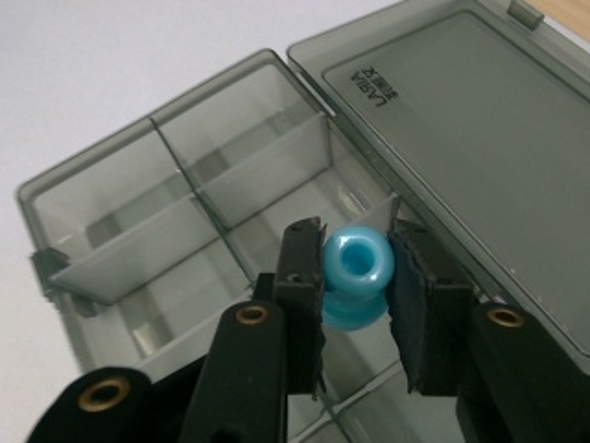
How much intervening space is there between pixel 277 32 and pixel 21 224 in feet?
0.598

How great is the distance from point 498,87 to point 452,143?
0.143 feet

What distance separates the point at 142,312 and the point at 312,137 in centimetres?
11.1

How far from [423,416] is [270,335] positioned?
0.116m

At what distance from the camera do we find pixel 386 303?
100 millimetres

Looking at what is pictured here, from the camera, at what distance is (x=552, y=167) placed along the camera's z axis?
17.8 cm

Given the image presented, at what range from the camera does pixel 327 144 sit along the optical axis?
186mm

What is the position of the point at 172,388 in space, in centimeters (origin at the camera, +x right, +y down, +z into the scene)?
(-2.0, 2.7, 6.5)

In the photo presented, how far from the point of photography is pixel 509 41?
0.211 m

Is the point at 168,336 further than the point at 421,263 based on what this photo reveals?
Yes

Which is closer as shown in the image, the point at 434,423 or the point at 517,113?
the point at 434,423

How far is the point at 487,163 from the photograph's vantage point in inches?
7.24

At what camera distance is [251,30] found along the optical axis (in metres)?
0.253

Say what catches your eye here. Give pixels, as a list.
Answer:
- organizer box [203, 185]

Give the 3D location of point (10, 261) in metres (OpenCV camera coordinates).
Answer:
(-0.146, 0.020, 0.212)

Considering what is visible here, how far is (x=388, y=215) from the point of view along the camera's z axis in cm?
15.6

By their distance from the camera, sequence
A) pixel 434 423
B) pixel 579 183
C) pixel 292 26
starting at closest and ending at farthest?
pixel 434 423
pixel 579 183
pixel 292 26

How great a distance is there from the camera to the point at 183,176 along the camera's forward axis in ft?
0.700
